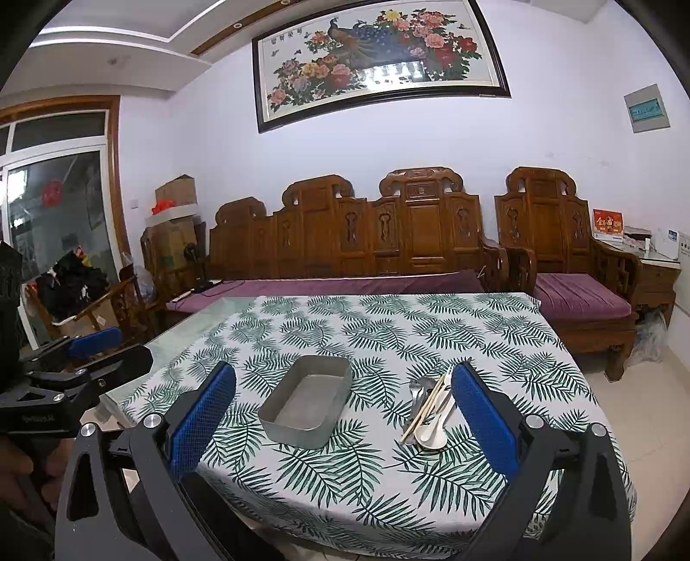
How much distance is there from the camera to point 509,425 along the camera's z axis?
0.069 metres

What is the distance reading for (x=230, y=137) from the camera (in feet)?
5.979

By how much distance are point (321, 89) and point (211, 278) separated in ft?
5.861

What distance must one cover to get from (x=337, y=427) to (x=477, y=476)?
25.5 centimetres

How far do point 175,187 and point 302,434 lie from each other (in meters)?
2.421

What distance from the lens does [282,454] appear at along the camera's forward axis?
37.8 cm

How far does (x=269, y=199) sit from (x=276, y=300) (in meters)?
1.120

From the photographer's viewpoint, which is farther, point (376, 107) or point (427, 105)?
point (376, 107)

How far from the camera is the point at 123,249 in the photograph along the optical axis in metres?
1.746

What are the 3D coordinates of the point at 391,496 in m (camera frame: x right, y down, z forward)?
(0.067, 0.284, 0.283)

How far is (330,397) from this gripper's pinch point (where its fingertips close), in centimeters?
41.9

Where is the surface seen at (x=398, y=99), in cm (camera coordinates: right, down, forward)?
(35.5, -123.3, 136.5)

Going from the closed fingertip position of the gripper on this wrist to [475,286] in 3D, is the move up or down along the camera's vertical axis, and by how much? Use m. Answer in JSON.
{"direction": "up", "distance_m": 0.059}

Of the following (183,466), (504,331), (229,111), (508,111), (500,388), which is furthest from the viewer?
(229,111)

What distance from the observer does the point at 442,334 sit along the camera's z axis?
2.228 feet

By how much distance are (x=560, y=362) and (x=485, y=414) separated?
59.3 centimetres

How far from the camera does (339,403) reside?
1.500 feet

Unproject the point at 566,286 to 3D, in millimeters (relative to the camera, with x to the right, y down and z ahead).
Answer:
(1140, -23, 1003)

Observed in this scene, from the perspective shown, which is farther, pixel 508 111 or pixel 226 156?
pixel 226 156

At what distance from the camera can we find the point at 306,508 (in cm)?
28.4

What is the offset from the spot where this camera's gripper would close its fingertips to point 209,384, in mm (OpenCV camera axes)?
(-57, 3, -32)

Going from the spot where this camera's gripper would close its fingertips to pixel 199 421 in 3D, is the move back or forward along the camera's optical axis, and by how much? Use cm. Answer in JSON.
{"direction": "back", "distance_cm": 4.7}

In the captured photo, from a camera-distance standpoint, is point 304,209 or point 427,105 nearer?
point 427,105

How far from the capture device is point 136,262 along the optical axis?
187.7cm

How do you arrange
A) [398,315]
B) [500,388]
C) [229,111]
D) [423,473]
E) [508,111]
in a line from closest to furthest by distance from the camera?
1. [423,473]
2. [500,388]
3. [398,315]
4. [508,111]
5. [229,111]

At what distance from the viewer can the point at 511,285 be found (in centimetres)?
101.9

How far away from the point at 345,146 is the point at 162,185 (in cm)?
177.2
